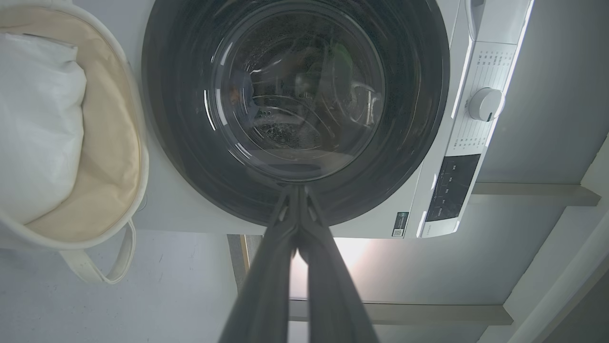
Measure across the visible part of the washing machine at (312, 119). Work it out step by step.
Actual size ≈ 64.5 cm
Endpoints: (147, 119), (496, 119)
Size in the image = 496 − 147 = 349 px
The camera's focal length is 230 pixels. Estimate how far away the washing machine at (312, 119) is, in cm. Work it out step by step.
Depth = focal length × actual size / size in the image = 230 × 64.5 / 349 = 42.5 cm
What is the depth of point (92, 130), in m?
0.405
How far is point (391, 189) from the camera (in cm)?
43.0
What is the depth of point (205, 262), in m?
1.196
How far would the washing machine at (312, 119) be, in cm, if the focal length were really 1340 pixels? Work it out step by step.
Depth = focal length × actual size / size in the image = 1340 × 64.5 / 349 = 247.7 cm
